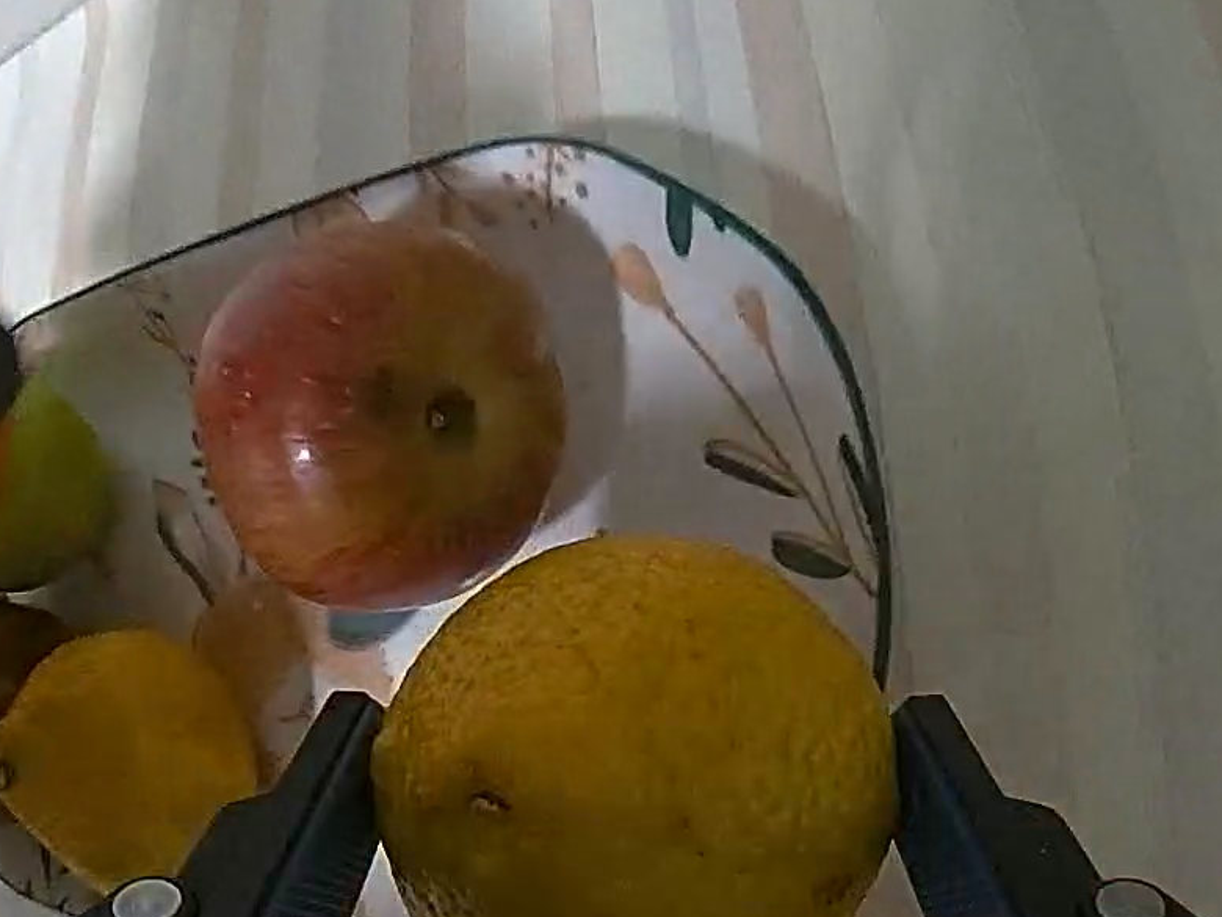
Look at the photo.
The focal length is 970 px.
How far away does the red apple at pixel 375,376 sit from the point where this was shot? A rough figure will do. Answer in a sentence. That's 14 cm.
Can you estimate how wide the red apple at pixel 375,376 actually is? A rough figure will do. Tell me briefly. Around 6 cm, I'd say.
